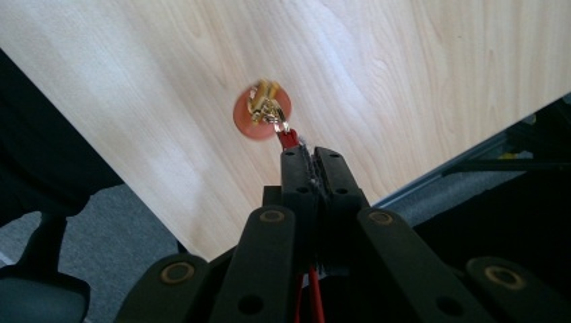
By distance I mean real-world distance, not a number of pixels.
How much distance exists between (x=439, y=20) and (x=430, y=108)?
0.098m

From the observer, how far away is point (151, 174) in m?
0.300

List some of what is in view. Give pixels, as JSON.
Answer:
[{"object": "small red charm", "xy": [287, 139]}]

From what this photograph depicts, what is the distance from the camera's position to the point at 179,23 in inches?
9.68

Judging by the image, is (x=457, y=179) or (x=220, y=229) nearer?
(x=220, y=229)

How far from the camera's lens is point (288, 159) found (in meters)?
0.111

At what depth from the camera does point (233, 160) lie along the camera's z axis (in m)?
0.316

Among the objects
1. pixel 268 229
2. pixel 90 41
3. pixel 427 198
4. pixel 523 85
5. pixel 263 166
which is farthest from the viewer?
pixel 427 198

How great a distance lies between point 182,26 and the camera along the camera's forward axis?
0.248 meters

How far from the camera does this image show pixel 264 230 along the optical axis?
0.068m

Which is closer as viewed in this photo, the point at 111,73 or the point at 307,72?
the point at 111,73

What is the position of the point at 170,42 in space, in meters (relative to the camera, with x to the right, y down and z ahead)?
(-0.099, -0.102, 0.250)

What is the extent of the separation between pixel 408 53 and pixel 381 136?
9.7cm

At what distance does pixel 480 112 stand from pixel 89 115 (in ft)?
1.460

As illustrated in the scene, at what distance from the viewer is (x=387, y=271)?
5.5cm

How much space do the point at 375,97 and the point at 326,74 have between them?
0.219 feet

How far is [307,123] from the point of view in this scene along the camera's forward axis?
1.051ft

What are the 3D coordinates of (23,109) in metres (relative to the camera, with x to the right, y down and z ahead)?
(-0.250, -0.049, 0.278)
